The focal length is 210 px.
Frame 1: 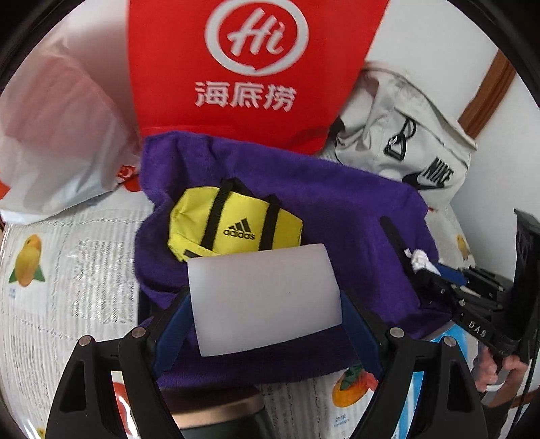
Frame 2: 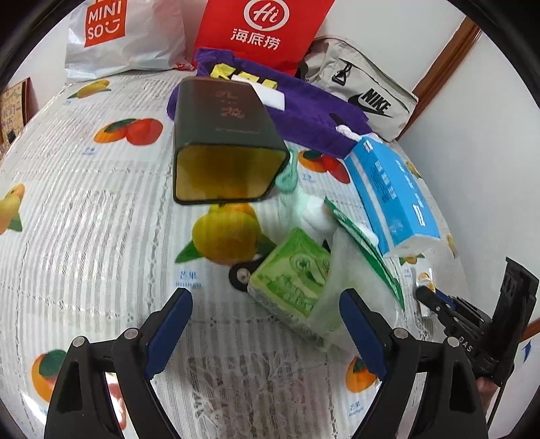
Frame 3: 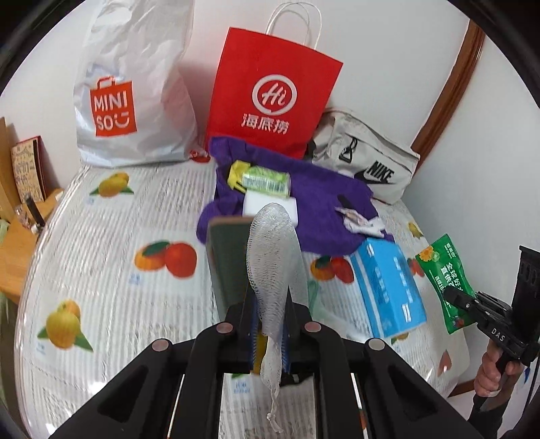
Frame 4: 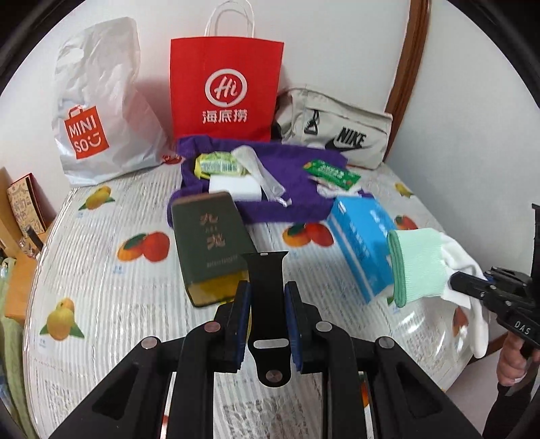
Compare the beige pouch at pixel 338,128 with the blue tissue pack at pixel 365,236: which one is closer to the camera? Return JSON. {"answer": "blue tissue pack"}
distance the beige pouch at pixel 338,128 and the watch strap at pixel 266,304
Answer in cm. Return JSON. {"answer_cm": 46.7}
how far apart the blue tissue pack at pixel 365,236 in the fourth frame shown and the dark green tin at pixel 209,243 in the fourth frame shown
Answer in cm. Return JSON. {"answer_cm": 19.6}
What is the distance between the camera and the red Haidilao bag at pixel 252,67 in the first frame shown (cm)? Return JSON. {"answer_cm": 13.9}
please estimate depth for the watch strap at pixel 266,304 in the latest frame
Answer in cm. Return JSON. {"answer_cm": 11.9}
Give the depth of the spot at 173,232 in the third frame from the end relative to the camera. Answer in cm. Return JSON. {"answer_cm": 14.1}
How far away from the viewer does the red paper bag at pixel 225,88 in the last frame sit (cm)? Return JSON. {"answer_cm": 33.7}
